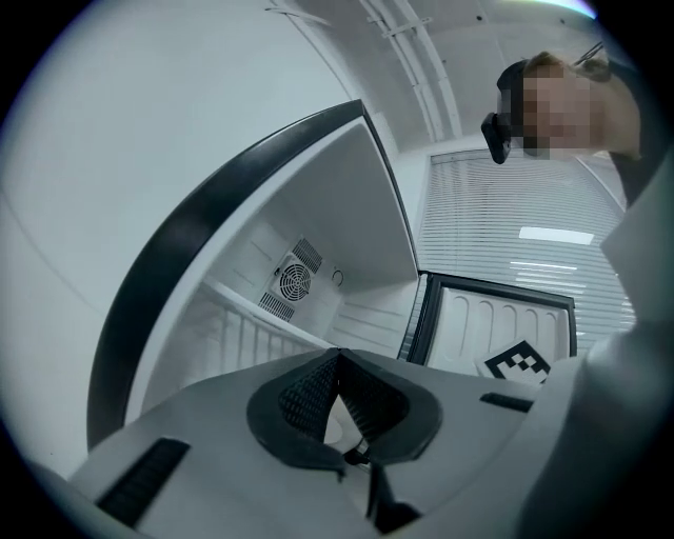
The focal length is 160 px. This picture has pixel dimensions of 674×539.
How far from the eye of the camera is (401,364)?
0.08m

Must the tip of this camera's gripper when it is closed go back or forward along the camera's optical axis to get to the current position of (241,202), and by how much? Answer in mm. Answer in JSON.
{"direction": "back", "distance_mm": 38}

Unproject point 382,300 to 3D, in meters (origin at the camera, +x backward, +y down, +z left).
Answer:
(-0.404, 0.078, -0.123)

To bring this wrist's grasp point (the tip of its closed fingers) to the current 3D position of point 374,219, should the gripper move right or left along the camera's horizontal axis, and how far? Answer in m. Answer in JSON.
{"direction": "right", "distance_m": 0.062}

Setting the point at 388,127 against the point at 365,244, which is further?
the point at 388,127

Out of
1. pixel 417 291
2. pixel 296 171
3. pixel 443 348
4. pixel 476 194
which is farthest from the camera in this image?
pixel 476 194

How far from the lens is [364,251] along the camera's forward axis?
36.6cm

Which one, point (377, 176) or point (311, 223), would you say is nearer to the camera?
point (377, 176)

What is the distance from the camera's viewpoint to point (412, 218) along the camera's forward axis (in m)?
0.66

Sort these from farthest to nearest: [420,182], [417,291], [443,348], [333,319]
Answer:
1. [420,182]
2. [333,319]
3. [417,291]
4. [443,348]

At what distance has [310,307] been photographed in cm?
38.7

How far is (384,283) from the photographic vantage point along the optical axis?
422mm

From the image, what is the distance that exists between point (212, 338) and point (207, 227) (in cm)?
26.1

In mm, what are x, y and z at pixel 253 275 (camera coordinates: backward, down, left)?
(-277, 8, 154)

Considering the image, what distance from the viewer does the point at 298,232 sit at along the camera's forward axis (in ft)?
1.14

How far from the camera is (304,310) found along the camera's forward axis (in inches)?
14.70

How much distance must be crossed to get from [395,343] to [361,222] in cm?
27.2

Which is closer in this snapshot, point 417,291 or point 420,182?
point 417,291

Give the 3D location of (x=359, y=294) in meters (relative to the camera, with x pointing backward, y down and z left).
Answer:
(-0.451, 0.067, -0.068)

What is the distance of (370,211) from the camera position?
0.879 ft

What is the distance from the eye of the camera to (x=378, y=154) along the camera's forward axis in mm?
185

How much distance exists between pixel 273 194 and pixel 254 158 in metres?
0.02

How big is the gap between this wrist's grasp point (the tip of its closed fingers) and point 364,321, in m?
0.30

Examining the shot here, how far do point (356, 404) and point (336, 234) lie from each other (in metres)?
0.31

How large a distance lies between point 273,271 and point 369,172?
9.75 inches

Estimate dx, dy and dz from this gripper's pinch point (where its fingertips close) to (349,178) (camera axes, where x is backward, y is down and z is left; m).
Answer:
(-0.116, -0.197, -0.012)

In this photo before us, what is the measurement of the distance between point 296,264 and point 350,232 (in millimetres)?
135
